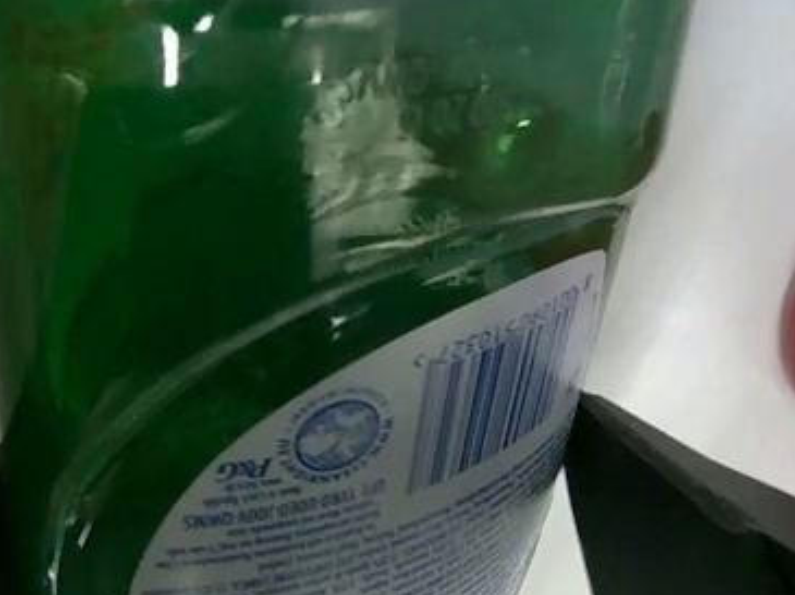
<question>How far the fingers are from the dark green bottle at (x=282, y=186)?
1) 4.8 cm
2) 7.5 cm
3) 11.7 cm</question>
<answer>2</answer>
